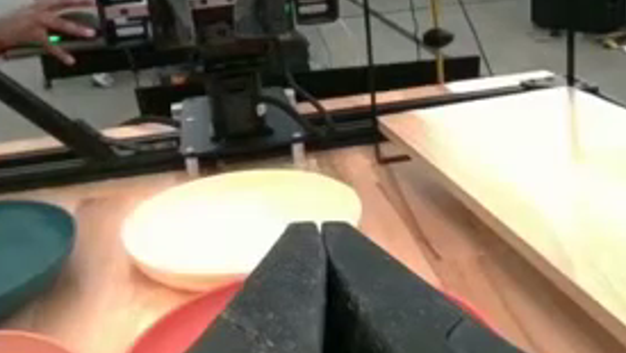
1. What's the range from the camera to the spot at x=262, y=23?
approximately 56.1 centimeters
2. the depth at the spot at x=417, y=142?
approximately 61.8 centimeters
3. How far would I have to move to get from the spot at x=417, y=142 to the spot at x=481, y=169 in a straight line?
approximately 8.0 centimeters
